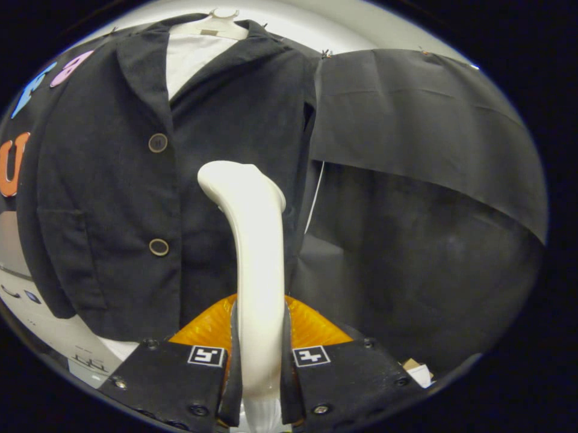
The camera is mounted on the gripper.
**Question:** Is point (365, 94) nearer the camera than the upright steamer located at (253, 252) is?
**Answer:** No

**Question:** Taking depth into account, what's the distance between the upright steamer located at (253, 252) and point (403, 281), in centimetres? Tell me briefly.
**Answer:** approx 59.4 centimeters

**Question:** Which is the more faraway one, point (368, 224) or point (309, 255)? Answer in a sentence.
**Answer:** Point (309, 255) is the farther one.

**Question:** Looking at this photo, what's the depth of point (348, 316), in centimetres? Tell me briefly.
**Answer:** 65.7 centimeters.

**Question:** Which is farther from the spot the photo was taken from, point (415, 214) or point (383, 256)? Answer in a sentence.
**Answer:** It would be point (383, 256).

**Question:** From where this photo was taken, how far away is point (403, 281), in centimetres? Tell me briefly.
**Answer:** 51.0 centimeters or so.

